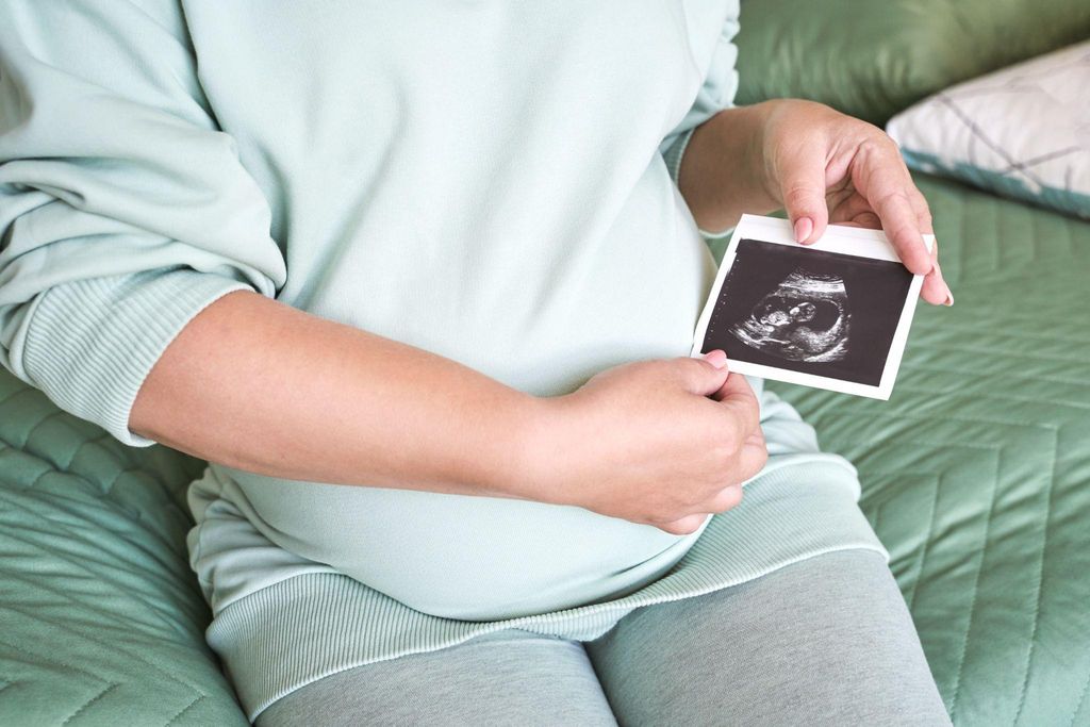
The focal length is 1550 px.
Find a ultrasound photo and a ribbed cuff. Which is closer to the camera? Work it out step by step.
Ultrasound photo: at (811, 309), depth ≈ 83.5 cm
Ribbed cuff: at (112, 337), depth ≈ 70.2 cm
Compare the depths: 70.2 < 83.5
Closer: ribbed cuff
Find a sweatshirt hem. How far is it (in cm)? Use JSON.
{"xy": [387, 626], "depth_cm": 80.7}
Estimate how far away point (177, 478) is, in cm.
105.4
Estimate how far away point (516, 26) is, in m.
0.81
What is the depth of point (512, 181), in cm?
79.4
